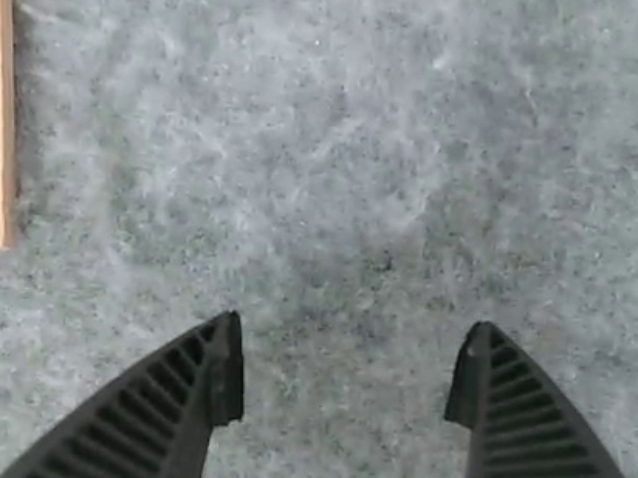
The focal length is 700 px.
Pixel (217, 458) is how far from the camera? Answer in millimeters.

164

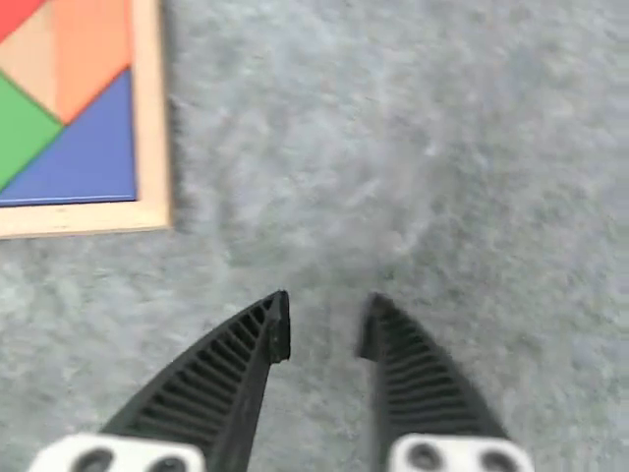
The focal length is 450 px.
Pixel (437, 372) is how far from the camera? Answer in millimeters.

98

